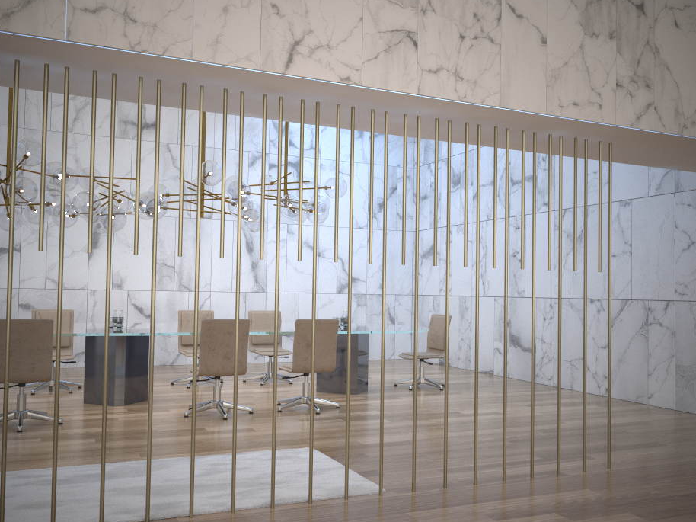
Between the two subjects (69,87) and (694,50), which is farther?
(694,50)

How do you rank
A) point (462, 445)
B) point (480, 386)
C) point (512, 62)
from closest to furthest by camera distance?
point (512, 62), point (462, 445), point (480, 386)

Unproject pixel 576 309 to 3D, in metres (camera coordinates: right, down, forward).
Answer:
(3.12, 0.65, 9.25)

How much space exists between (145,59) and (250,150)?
334 inches

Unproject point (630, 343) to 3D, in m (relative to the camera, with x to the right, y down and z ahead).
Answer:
(3.49, 1.02, 8.39)

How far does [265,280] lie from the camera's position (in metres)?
12.0

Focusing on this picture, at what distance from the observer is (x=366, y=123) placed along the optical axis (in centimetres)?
490

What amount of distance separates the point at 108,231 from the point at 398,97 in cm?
192

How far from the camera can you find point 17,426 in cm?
612

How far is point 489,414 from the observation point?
7268 millimetres

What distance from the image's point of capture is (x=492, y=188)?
36.3 feet

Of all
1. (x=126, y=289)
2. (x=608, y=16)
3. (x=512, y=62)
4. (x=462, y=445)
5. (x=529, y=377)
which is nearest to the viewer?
(x=512, y=62)

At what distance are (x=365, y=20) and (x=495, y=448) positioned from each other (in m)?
3.58

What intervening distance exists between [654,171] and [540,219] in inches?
80.8

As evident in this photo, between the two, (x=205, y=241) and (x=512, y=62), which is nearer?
(x=512, y=62)

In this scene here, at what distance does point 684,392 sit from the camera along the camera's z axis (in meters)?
7.68

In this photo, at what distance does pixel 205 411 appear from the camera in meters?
7.10

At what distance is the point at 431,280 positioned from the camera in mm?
12665

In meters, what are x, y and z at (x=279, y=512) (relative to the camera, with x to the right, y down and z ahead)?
(-0.40, 1.46, 3.89)

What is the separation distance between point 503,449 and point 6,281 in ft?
28.0

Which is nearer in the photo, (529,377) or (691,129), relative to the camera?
(691,129)

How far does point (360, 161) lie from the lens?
12.9 m

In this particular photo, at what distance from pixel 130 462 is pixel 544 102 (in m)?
3.85
